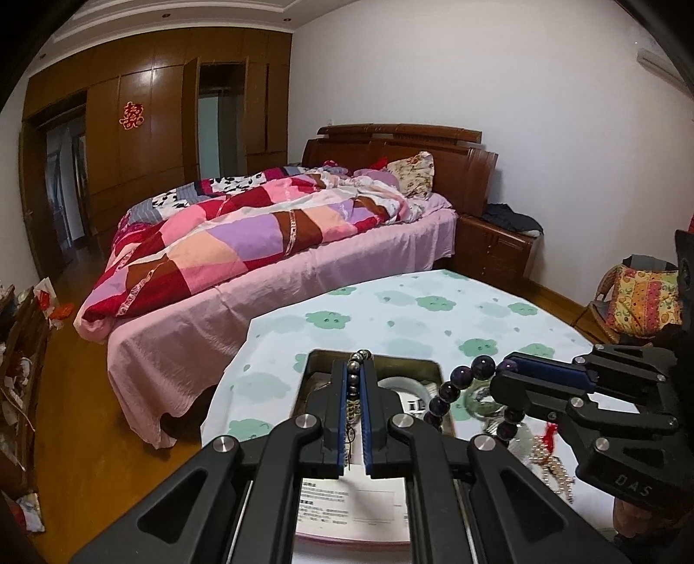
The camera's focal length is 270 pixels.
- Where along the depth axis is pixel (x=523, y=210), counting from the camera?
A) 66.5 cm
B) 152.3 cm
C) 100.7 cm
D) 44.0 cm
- B) 152.3 cm
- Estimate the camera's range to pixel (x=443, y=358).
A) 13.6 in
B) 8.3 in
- A) 13.6 in
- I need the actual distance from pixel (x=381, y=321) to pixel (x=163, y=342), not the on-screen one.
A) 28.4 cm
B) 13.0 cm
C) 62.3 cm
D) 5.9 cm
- C) 62.3 cm
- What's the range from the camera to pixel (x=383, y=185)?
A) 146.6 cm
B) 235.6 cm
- A) 146.6 cm
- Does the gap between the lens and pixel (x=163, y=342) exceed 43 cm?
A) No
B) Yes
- B) Yes
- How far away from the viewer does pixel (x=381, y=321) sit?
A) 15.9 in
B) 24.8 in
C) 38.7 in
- A) 15.9 in
